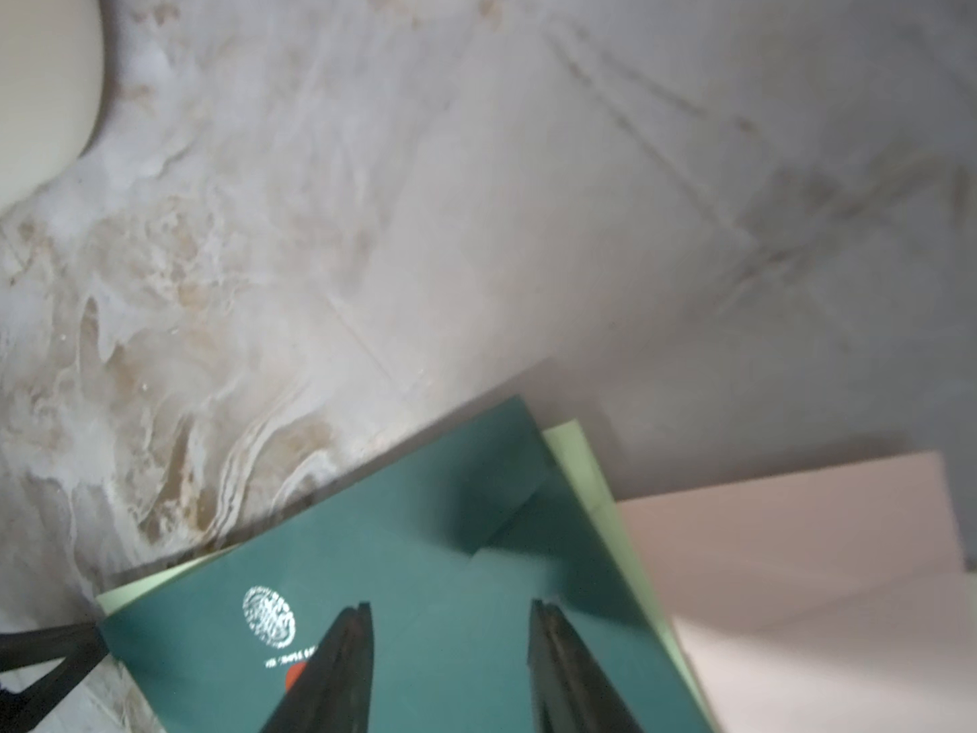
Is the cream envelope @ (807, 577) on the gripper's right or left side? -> right
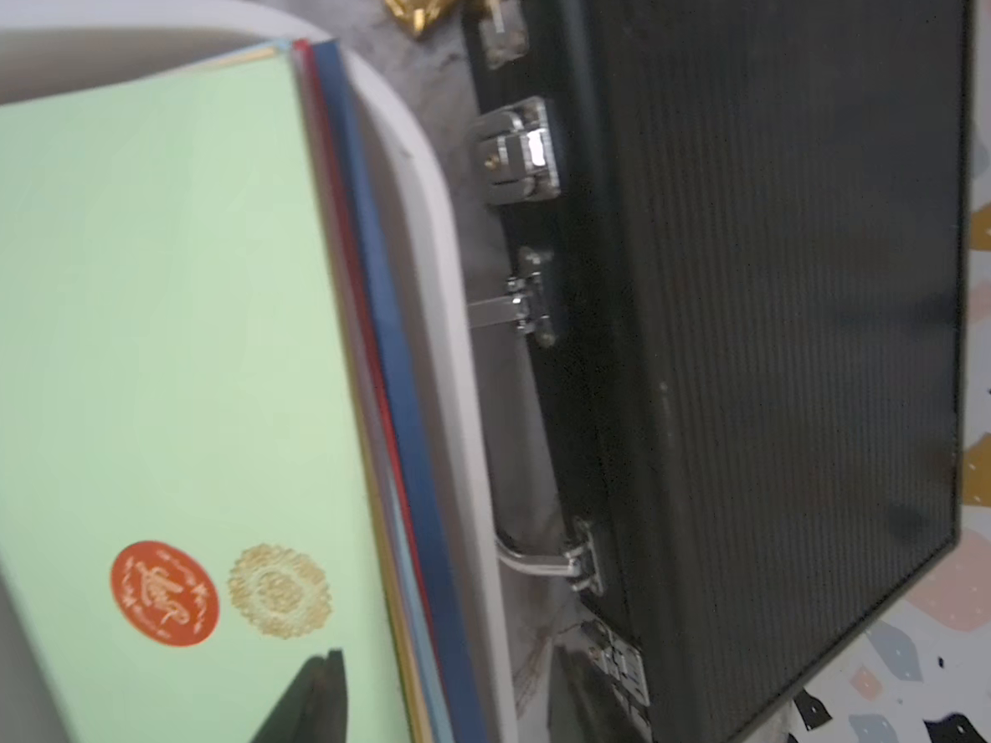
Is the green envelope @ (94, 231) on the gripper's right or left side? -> left
